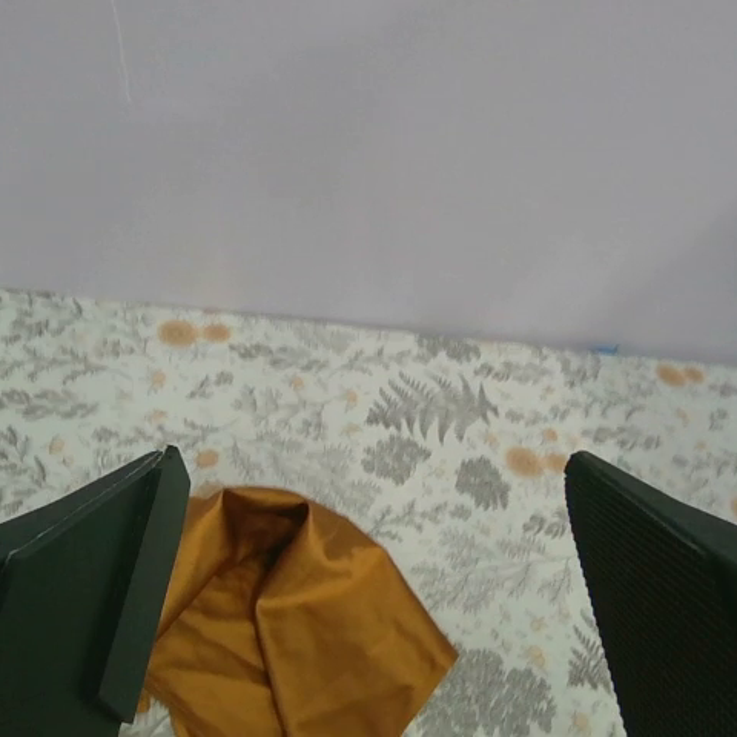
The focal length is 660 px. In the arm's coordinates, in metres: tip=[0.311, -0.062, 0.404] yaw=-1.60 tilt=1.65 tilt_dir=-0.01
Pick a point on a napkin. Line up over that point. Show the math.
Napkin: at (280, 631)
Going straight down, the gripper lands: below the picture
Error right in the picture ≈ 0.017 m
Error up in the picture ≈ 0.120 m
Picture right, in the arm's axes = (cos(yaw), sin(yaw)) = (cos(-1.60), sin(-1.60)) = (-0.029, -1.000)
Picture up, in the arm's axes = (-sin(yaw), cos(yaw)) = (1.000, -0.029)
Move = error right * picture right + error up * picture up = 0.017 * (-0.029, -1.000) + 0.120 * (1.000, -0.029) = (0.120, -0.020) m
New position = tip + move = (0.311, -0.062) + (0.120, -0.020) = (0.431, -0.082) m
Distance to move = sqrt(0.120^2 + (-0.020)^2) = 0.122 m
Already lined up (within 0.02 m)? 0.122 >= 0.02, so no
